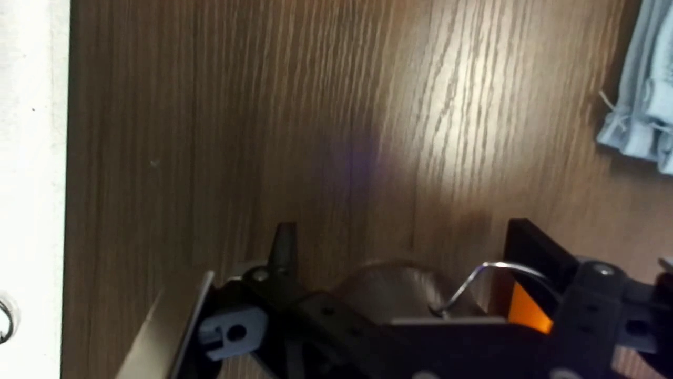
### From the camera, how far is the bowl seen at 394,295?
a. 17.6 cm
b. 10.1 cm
a

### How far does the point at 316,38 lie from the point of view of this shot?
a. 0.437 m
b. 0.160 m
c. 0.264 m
b

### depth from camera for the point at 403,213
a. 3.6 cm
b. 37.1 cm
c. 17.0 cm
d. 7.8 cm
c

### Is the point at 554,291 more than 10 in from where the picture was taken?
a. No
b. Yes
a

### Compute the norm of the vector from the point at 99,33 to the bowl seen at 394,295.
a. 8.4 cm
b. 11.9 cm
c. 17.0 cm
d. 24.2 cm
c

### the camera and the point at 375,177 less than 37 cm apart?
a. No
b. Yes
b

